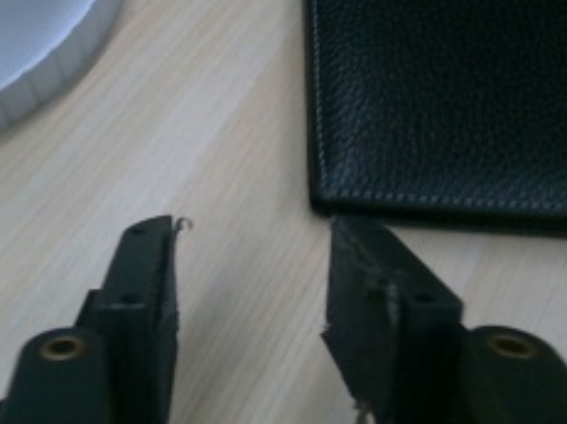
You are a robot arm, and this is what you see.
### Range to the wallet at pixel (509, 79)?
16.2 centimetres.

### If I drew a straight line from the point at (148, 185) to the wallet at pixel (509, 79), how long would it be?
10.7 centimetres.

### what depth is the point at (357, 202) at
14.1 centimetres.

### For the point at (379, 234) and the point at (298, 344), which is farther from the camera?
The point at (298, 344).

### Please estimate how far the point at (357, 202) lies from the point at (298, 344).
3.9 centimetres.

